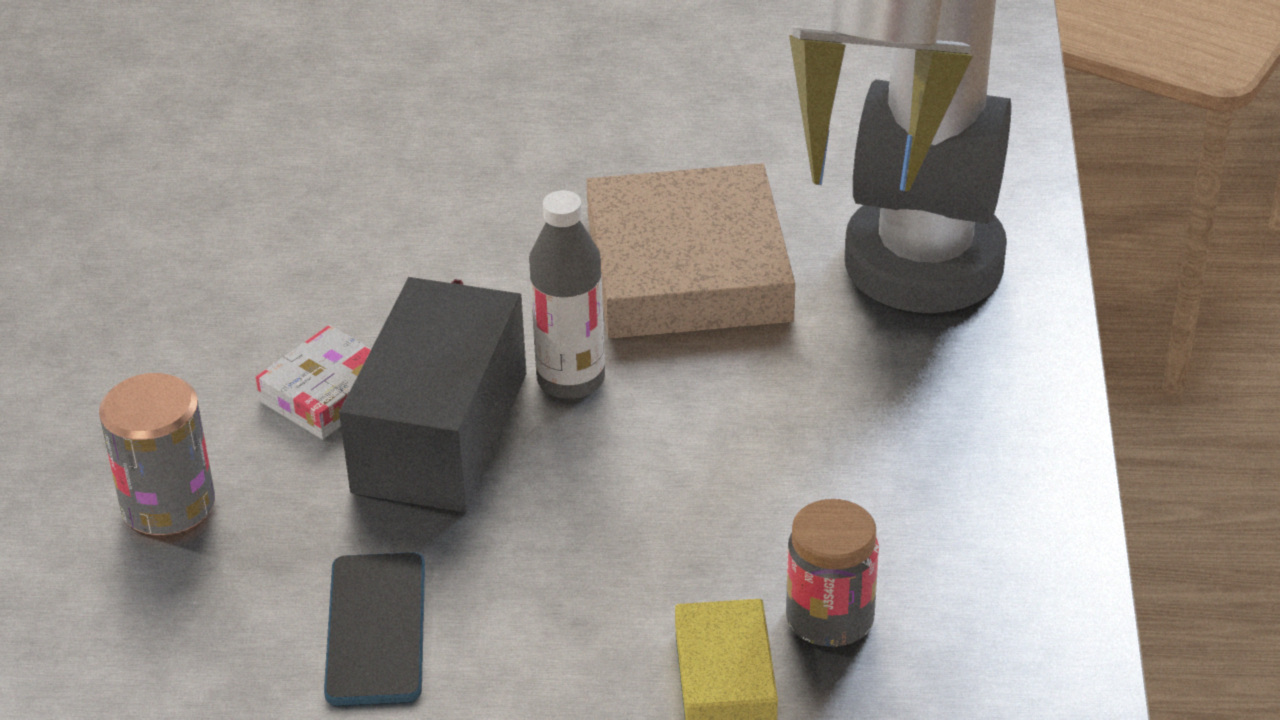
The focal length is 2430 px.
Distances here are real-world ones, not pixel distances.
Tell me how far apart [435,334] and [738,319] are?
278 mm

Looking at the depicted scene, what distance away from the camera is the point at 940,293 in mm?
2056

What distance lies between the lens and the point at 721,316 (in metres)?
2.055

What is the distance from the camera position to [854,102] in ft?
7.579

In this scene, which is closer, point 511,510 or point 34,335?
point 511,510

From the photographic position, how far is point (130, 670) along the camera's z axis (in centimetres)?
178.5

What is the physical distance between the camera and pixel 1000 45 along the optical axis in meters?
2.378

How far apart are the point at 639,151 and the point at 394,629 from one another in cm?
63.0

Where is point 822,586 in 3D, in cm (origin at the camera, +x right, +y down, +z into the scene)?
(13.1, 16.2, 174.3)

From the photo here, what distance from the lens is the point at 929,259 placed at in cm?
206.9

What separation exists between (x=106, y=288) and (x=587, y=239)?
46.9cm

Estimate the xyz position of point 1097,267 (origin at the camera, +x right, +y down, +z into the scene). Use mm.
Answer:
(609, -123, 3235)

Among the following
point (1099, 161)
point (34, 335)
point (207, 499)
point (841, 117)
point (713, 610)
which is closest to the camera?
point (713, 610)

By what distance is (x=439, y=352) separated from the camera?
1.913 m

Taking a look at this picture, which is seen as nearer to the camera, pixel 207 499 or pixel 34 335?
pixel 207 499

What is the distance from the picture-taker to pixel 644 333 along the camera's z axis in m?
2.057

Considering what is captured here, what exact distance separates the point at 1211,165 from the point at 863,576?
123.6cm

